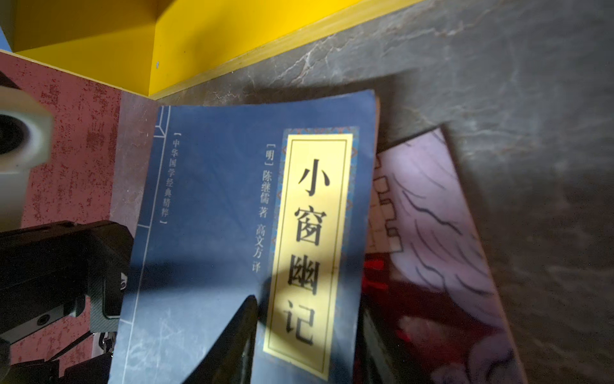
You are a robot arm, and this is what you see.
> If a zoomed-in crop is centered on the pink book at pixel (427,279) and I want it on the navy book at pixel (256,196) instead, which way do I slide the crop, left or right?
Left
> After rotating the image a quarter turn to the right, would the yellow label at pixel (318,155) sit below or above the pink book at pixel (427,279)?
Above
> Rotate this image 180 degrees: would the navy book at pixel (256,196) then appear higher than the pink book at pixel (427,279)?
No
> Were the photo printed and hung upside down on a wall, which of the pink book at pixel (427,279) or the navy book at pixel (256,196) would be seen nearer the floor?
The navy book
